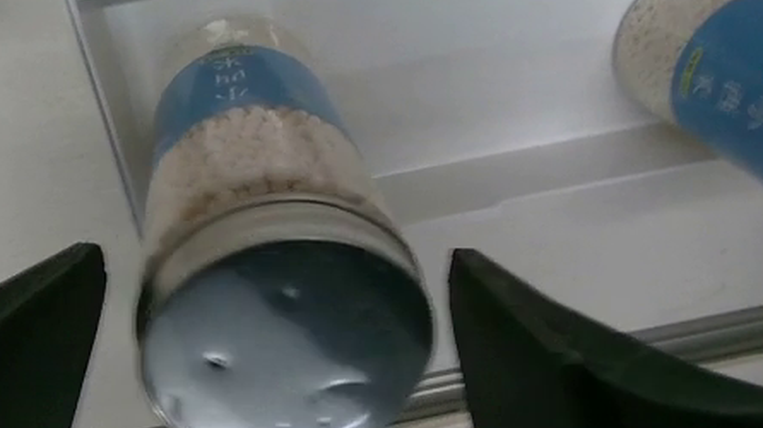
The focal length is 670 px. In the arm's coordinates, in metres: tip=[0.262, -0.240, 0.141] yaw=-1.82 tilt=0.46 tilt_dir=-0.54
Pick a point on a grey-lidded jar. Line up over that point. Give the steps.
Grey-lidded jar: pixel (284, 317)
Where the gripper would land: (272, 261)
Gap right in the image ≈ 0.000 m
Gap up in the image ≈ 0.005 m (measured parallel to the ground, though from here the point appears below the landing spot)
Image right, in the arm's axes = (cos(yaw), sin(yaw)) = (cos(-1.82), sin(-1.82)) = (-0.247, -0.969)
Image up, in the arm's axes = (-sin(yaw), cos(yaw)) = (0.969, -0.247)
Move = gap right × image right + gap up × image up = 0.000 × (-0.247, -0.969) + 0.005 × (0.969, -0.247) = (0.005, -0.001) m
Goal = tip + move = (0.262, -0.240) + (0.005, -0.001) = (0.267, -0.241) m
Distance to move = √(0.005² + (-0.001)²) = 0.005 m
Lined up already (within 0.02 m)? 0.005 < 0.02, so yes
